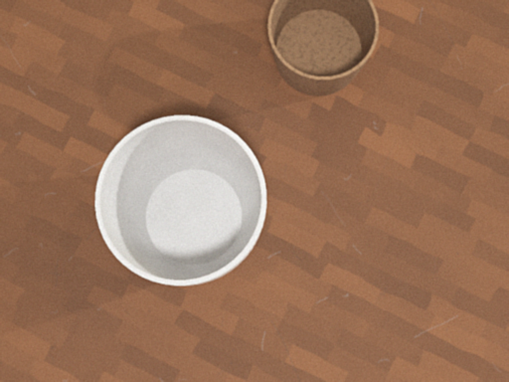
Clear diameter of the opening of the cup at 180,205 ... 7 cm
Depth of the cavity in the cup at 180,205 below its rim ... 6 cm
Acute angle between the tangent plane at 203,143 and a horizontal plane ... 80 degrees
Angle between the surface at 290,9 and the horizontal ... 84 degrees
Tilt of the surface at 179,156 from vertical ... 17 degrees
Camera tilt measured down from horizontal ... 81 degrees
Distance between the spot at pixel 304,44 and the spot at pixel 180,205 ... 10 cm
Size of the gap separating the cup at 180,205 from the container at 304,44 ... 4 cm
